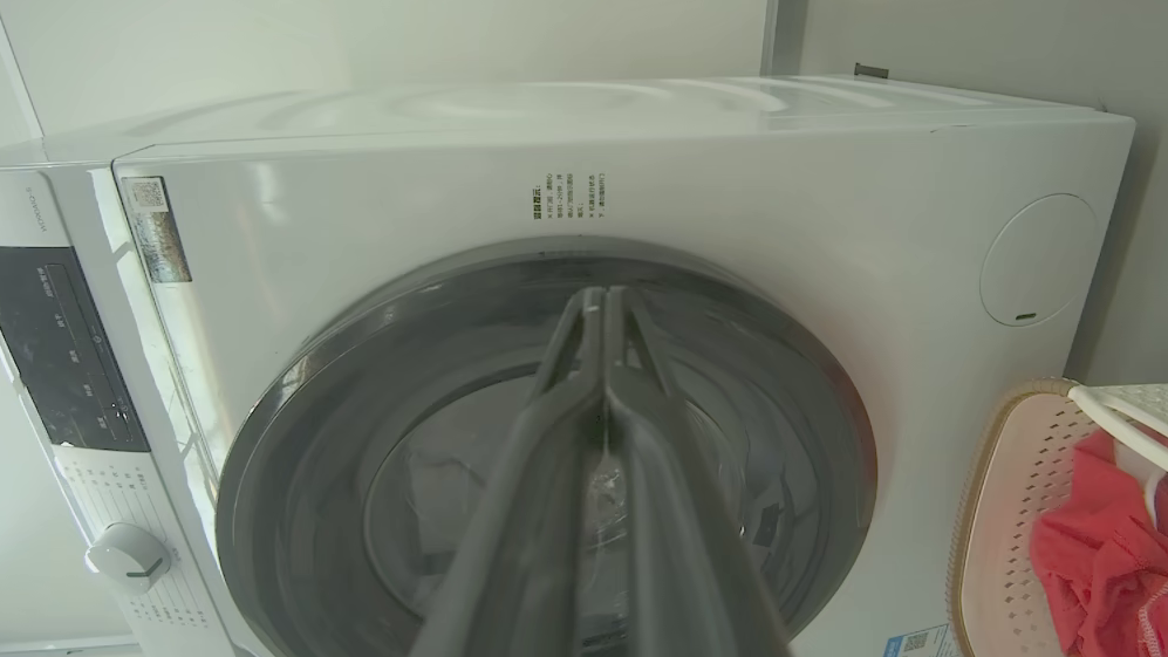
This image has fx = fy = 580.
### If the white dial were dragged vertically to the bottom of the photo, would the bottom-left quarter contain it?
yes

### If the robot turned its wrist camera as little as possible so that the white dial ended up dead centre, would it turn left or right?
left

